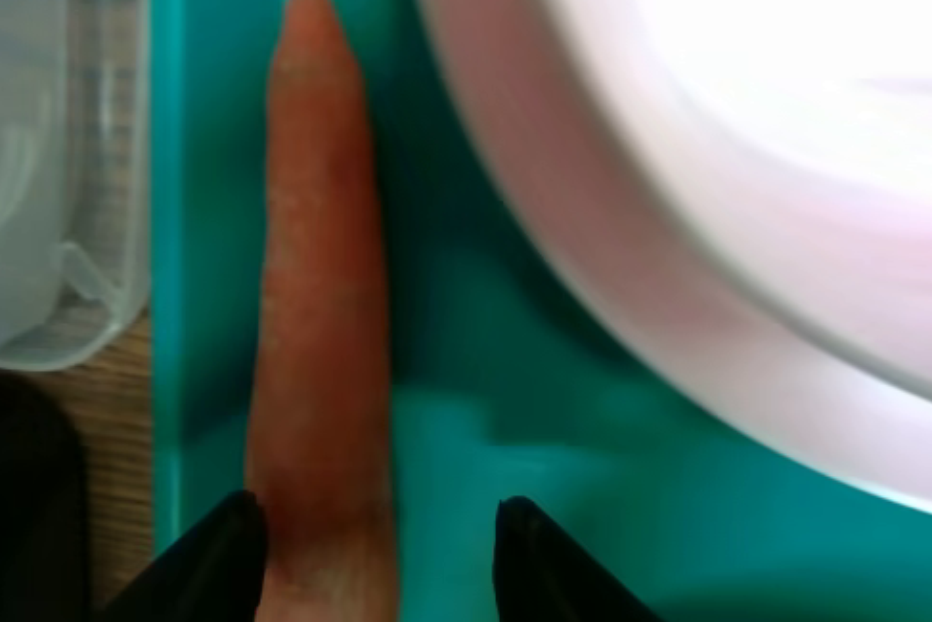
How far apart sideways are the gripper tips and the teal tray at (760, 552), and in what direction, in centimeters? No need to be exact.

Right 7 centimeters

